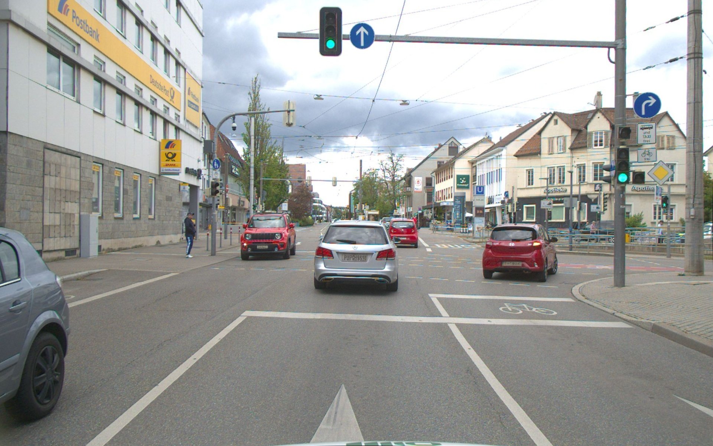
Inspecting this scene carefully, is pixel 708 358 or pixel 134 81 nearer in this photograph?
pixel 708 358

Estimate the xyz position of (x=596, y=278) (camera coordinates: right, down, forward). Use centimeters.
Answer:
(662, 158, 1696)

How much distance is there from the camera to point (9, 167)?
16319 millimetres

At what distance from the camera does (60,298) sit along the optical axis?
15.3 ft

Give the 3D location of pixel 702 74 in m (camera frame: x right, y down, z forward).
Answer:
(9.81, -3.98, 17.29)

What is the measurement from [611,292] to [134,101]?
21.5m

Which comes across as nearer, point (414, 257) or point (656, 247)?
point (414, 257)

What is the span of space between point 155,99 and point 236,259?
1127 cm

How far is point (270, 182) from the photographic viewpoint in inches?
2988

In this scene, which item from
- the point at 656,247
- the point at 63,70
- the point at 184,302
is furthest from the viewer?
the point at 656,247

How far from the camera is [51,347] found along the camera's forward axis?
447cm

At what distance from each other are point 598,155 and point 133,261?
50.9 metres

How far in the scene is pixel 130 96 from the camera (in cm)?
2567

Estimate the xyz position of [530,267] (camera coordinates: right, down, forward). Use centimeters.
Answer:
(438, 120, 1560)

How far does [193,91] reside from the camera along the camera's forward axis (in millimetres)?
37278

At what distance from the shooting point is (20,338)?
412 cm

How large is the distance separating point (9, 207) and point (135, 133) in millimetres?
10918

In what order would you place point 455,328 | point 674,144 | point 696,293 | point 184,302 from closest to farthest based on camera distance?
point 455,328, point 184,302, point 696,293, point 674,144

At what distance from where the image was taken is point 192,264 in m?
19.8

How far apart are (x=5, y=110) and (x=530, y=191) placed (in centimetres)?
5879

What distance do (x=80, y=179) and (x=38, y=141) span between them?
3.20m

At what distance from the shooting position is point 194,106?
3777 centimetres

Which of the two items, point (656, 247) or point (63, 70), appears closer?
point (63, 70)
